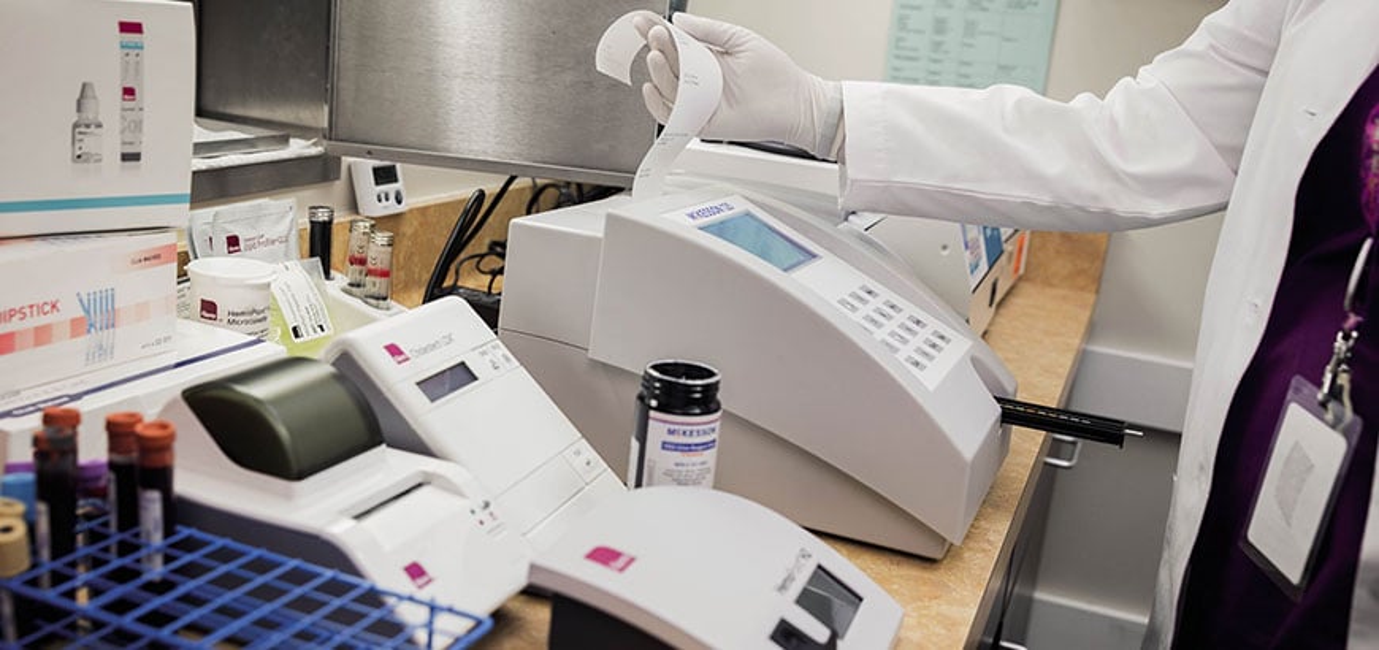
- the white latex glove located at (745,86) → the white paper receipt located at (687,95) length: 0.7 feet.
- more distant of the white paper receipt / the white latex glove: The white latex glove.
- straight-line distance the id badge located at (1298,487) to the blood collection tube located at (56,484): 2.3 feet.
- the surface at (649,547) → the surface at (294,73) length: 2.2 feet.
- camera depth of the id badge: 3.6 feet.
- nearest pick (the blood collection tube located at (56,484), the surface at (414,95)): The blood collection tube located at (56,484).
